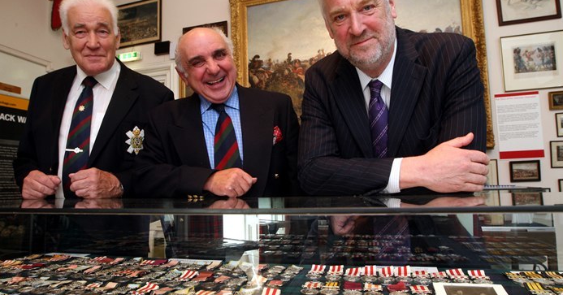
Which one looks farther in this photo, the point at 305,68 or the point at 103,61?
the point at 305,68

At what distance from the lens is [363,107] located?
6.05 ft

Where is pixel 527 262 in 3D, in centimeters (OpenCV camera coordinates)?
(59, 27, 99)

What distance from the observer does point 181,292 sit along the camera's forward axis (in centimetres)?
93

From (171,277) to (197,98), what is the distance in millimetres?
1358

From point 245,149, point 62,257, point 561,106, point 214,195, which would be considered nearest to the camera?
point 62,257

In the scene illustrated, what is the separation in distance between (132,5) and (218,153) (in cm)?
504

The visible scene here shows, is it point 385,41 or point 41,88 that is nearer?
point 385,41

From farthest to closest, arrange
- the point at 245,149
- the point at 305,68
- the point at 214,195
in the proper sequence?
1. the point at 305,68
2. the point at 245,149
3. the point at 214,195

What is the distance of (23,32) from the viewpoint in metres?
5.52

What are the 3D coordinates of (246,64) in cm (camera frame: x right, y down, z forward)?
(-47, -112, 546)

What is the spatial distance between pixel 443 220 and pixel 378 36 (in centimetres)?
112

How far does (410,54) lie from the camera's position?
72.7 inches

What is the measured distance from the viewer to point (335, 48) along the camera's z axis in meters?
5.12

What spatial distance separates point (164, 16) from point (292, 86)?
2.35 metres

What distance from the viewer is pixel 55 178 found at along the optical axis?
1814 mm

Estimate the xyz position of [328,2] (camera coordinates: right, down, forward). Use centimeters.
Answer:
(21, -65, 182)

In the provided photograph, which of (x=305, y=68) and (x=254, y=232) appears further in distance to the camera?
(x=305, y=68)

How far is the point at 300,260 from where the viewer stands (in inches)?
43.8

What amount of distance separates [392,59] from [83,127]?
166 cm

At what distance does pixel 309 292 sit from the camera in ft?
2.96

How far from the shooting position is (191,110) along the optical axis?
7.16ft

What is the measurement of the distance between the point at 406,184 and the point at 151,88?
5.33 feet
